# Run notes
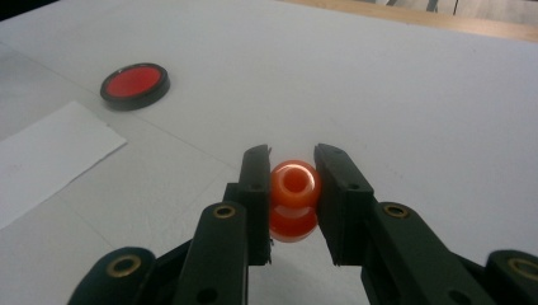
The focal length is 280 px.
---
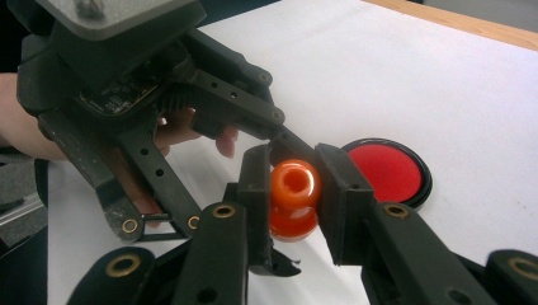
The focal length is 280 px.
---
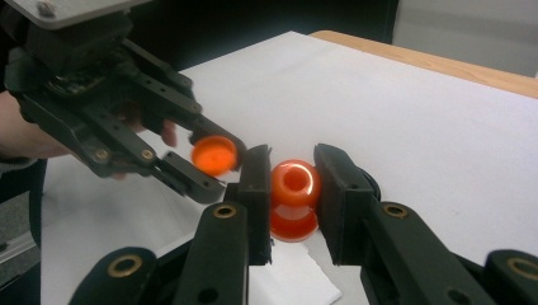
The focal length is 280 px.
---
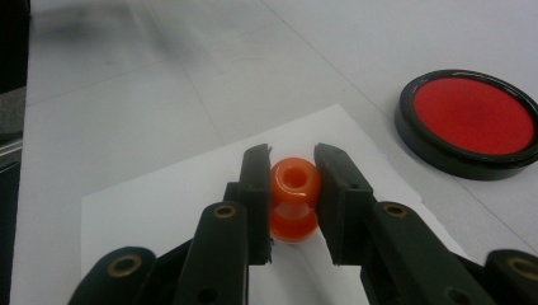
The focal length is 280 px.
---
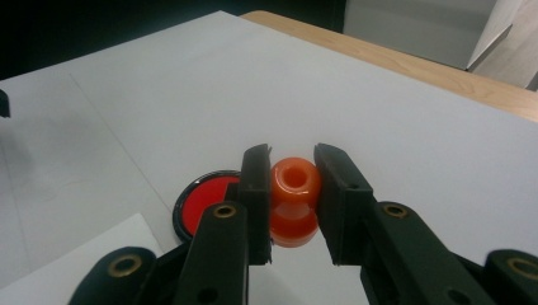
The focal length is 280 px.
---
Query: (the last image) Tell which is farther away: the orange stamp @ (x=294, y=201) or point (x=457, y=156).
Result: Of the orange stamp @ (x=294, y=201) and point (x=457, y=156), the one farther from the camera is point (x=457, y=156).
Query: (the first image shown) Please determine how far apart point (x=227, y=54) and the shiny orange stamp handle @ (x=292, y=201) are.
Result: Going straight from point (x=227, y=54) to the shiny orange stamp handle @ (x=292, y=201) covers 28.2 centimetres.
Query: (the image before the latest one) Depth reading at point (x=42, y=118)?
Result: Looking through the camera, point (x=42, y=118) is about 17.6 centimetres away.
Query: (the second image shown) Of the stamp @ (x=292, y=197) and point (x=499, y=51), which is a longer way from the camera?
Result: Comparing the stamp @ (x=292, y=197) with point (x=499, y=51), the object at greater depth is point (x=499, y=51).
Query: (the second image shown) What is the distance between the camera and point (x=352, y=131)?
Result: The depth of point (x=352, y=131) is 24.9 centimetres.
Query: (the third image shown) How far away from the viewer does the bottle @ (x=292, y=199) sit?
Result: Measured from the camera, the bottle @ (x=292, y=199) is 9.1 centimetres away.
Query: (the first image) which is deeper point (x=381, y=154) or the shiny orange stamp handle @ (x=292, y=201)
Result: Of point (x=381, y=154) and the shiny orange stamp handle @ (x=292, y=201), the one with the larger depth is point (x=381, y=154).
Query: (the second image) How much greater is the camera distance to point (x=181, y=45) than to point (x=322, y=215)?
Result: Point (x=181, y=45) sits deeper in the scene than point (x=322, y=215), by 3.3 centimetres.
